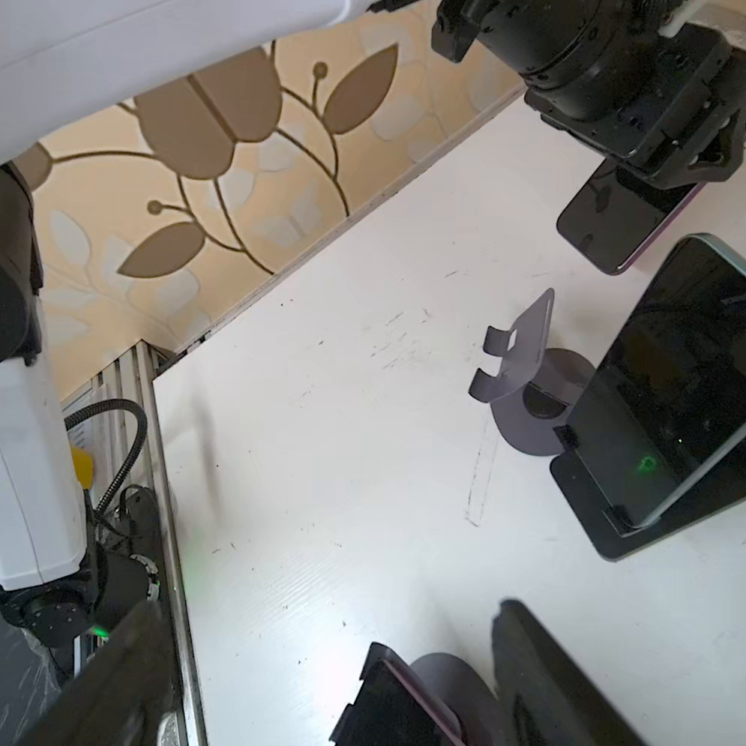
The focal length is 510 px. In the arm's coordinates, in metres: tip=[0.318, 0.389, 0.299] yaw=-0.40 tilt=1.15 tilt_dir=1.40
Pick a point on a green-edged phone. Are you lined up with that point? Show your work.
Green-edged phone: at (683, 387)
Where the gripper would land if lowered straight down: (543, 706)
Gap right in the image ~ 0.105 m
Gap up in the image ~ 0.112 m
Image right, in the arm's axes = (cos(yaw), sin(yaw)) = (cos(-0.40), sin(-0.40)) = (0.921, -0.389)
Image up, in the arm's axes = (-sin(yaw), cos(yaw)) = (0.389, 0.921)
Move = gap right * image right + gap up * image up = 0.105 * (0.921, -0.389) + 0.112 * (0.389, 0.921) = (0.140, 0.062) m
Goal = tip + move = (0.318, 0.389) + (0.140, 0.062) = (0.458, 0.451) m
Length of the move = sqrt(0.140**2 + 0.062**2) = 0.153 m
Lined up (within 0.02 m)? 0.153 >= 0.02, so no
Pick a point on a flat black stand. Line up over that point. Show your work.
Flat black stand: at (722, 496)
Where the gripper would land if lowered straight down: (543, 706)
Gap right in the image ~ 0.126 m
Gap up in the image ~ 0.097 m
Image right, in the arm's axes = (cos(yaw), sin(yaw)) = (cos(-0.40), sin(-0.40)) = (0.921, -0.389)
Image up, in the arm's axes = (-sin(yaw), cos(yaw)) = (0.389, 0.921)
Move = gap right * image right + gap up * image up = 0.126 * (0.921, -0.389) + 0.097 * (0.389, 0.921) = (0.154, 0.040) m
Goal = tip + move = (0.318, 0.389) + (0.154, 0.040) = (0.472, 0.429) m
Length of the move = sqrt(0.154**2 + 0.040**2) = 0.159 m
Lined up before moving (within 0.02 m)? 0.159 >= 0.02, so no
